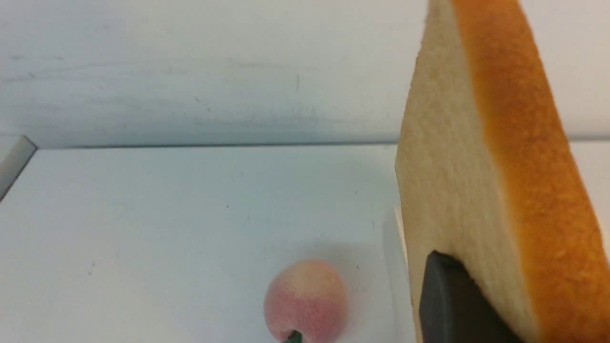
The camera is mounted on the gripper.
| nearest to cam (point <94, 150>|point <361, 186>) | point <361, 186> |
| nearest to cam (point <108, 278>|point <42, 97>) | point <108, 278> |
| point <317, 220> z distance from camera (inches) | 19.4 |
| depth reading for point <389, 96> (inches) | 19.8 |
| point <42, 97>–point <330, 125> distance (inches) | 14.8 |
